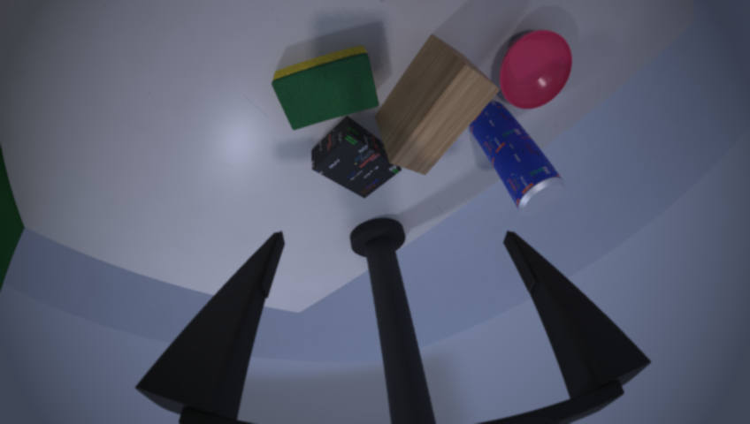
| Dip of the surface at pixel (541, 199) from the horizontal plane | 0° |
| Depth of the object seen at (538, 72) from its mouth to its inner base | 2 centimeters |
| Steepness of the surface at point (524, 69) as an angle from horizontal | 0° |
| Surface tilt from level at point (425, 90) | 90° |
